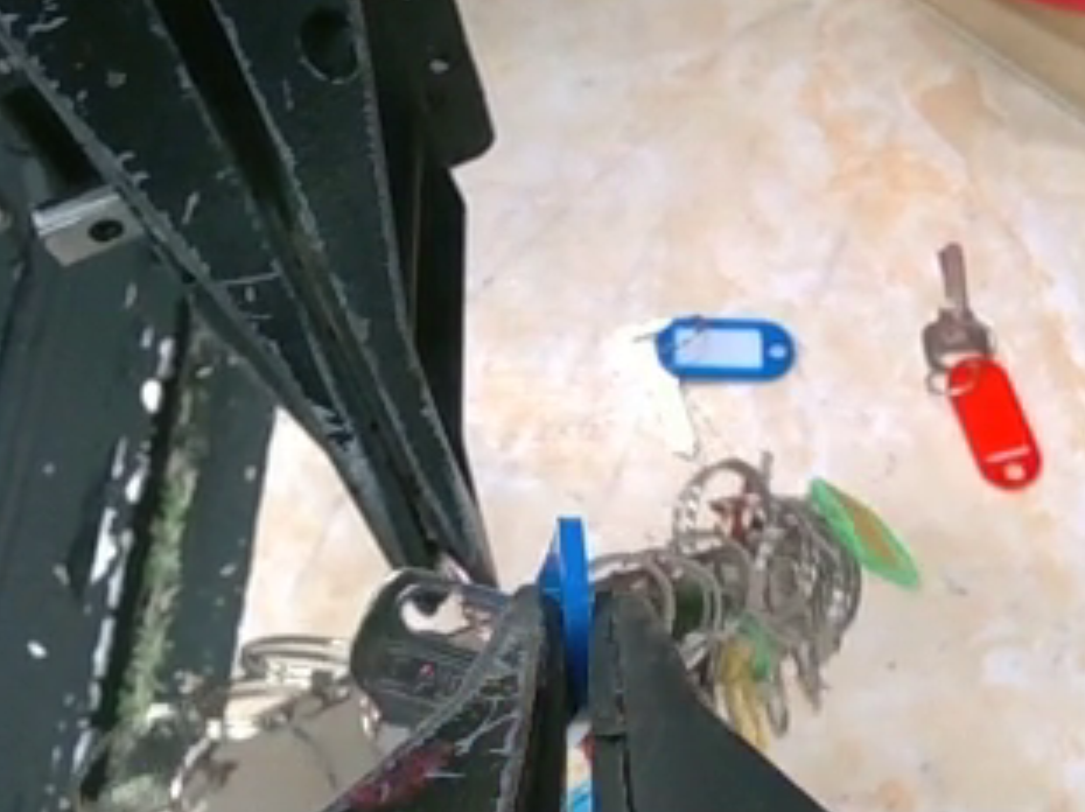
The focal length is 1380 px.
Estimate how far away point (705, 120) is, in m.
0.52
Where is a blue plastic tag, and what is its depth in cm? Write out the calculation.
Position in the image: (705, 351)
Edges: (659, 348), (792, 348)
Size in pixels = 792 − 659 = 133 px
Real size ≈ 4.6 cm
Distance from the camera = focal length × real size / size in pixels = 1380 × 4.6 / 133 = 47.7 cm
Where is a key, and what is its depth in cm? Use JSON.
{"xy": [953, 337], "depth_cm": 47.7}
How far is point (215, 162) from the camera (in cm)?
18.0
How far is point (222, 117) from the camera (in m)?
0.18
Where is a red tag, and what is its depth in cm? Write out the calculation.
Position in the image: (985, 397)
Edges: (969, 362), (1020, 489)
Size in pixels = √((1020 − 969)² + (489 − 362)²) = 137 px
Real size ≈ 4.7 cm
Distance from the camera = focal length × real size / size in pixels = 1380 × 4.7 / 137 = 47.3 cm
